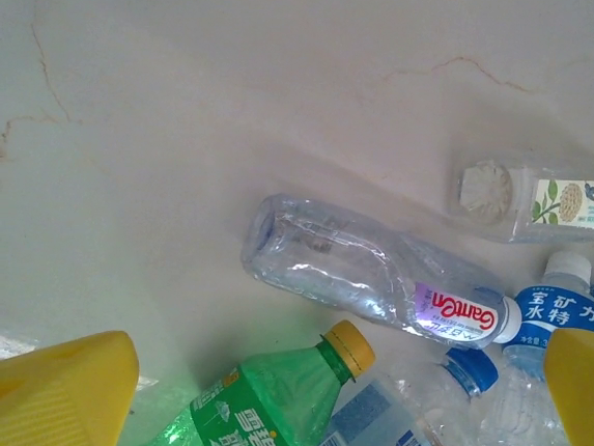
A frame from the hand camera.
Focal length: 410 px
Treating the image as a 2D array with row 0 at the bottom, is the thin crack at (433, 70) in a higher-numbered row than the green bottle at (275, 401)? Yes
Leave the rightmost of the two items and take the other. Which one gets taken, the thin crack at (433, 70) or the green label at (231, 420)? The green label
If the green label at (231, 420) gets picked up only if it is not farther from the camera than the thin crack at (433, 70), does the green label at (231, 420) get picked up? Yes
If an ultrasonic sensor beside the lens pinged both, which echo would return last: the thin crack at (433, 70) or the green label at (231, 420)? The thin crack
To tow the thin crack at (433, 70) farther from the green bottle at (275, 401), which way should the robot drag it, right or left? Right
